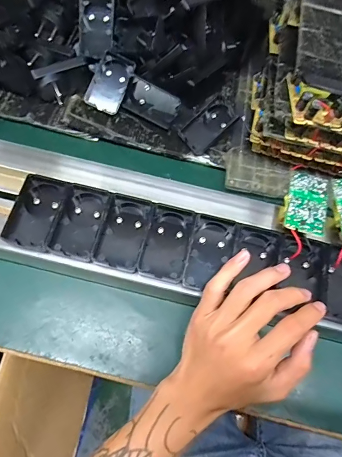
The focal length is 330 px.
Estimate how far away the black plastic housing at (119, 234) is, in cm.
31.7
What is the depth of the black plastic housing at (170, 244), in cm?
31.9
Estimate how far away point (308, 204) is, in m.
0.312
